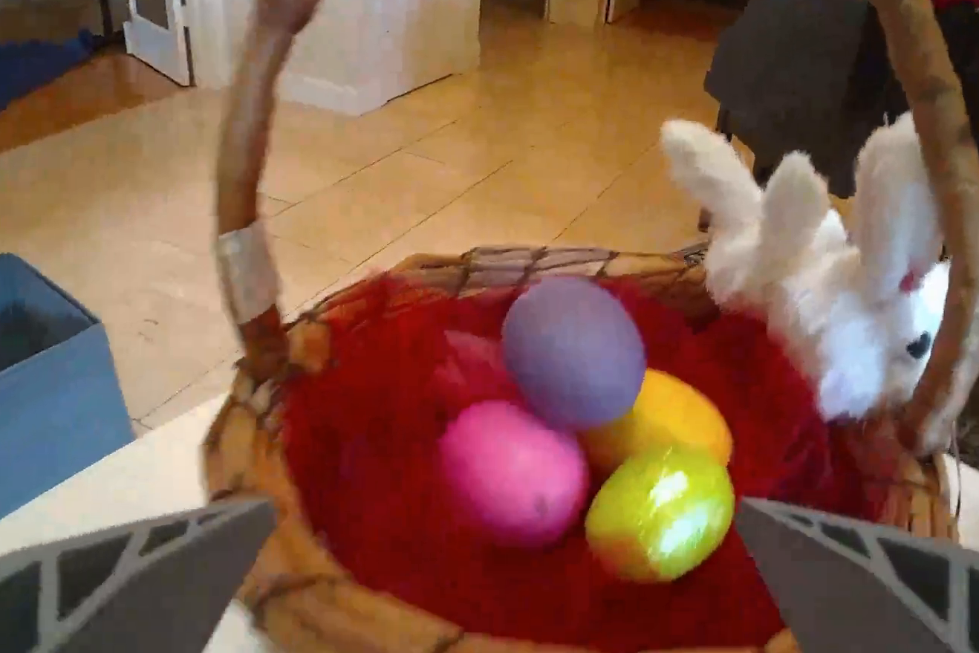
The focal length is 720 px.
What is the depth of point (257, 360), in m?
0.230
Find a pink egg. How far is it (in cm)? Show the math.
Position in the image: (515, 472)
Edge pixels: (441, 437), (579, 513)
Apparent size = sqrt((579 - 441)^2 + (513 - 437)^2) = 158 px
True size ≈ 4.4 cm
Depth = focal length * true size / apparent size = 720 * 4.4 / 158 = 20.1 cm
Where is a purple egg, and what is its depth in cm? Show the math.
Position in the image: (575, 349)
Edge pixels: (535, 285), (613, 420)
Apparent size = sqrt((613 - 535)^2 + (420 - 285)^2) = 156 px
True size ≈ 4.5 cm
Depth = focal length * true size / apparent size = 720 * 4.5 / 156 = 20.8 cm
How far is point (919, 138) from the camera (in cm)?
16.6
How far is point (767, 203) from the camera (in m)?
0.240
